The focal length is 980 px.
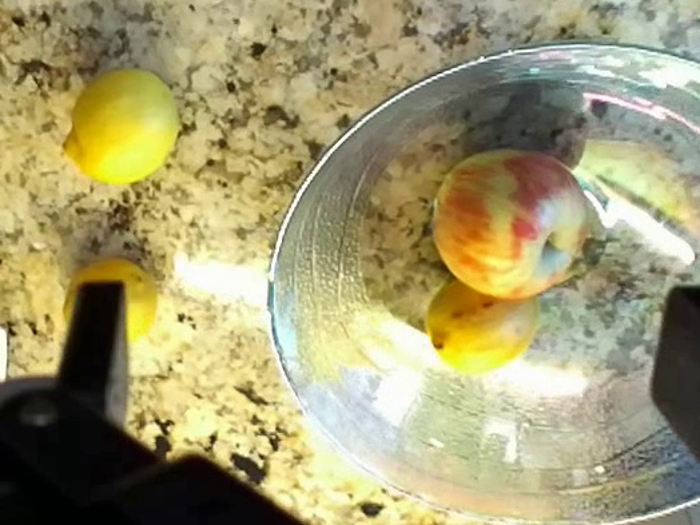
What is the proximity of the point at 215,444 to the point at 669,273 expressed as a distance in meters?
0.328

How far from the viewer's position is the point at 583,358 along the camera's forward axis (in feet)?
2.151

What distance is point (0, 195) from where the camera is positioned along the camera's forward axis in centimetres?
62.4

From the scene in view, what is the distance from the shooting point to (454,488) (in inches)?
23.81

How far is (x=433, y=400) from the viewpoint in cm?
64.7

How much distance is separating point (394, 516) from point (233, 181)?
11.32 inches

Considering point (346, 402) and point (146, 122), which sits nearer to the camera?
point (146, 122)

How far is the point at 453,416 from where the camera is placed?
64.5 centimetres

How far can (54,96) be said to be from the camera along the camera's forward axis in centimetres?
59.0

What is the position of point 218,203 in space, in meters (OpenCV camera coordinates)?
(-0.085, -0.038, 0.620)

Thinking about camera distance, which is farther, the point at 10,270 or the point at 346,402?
the point at 10,270

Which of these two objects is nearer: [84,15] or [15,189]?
[84,15]

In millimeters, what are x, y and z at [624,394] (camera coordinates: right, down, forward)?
(170, 83, 651)

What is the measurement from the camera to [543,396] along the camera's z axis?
2.155ft

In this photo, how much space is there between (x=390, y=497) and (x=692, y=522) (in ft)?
0.652

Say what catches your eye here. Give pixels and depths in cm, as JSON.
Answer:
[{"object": "red-and-yellow apple", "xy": [512, 222], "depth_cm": 52.2}]

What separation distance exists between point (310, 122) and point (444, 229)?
0.108m

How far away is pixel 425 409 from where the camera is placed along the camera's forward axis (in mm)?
640
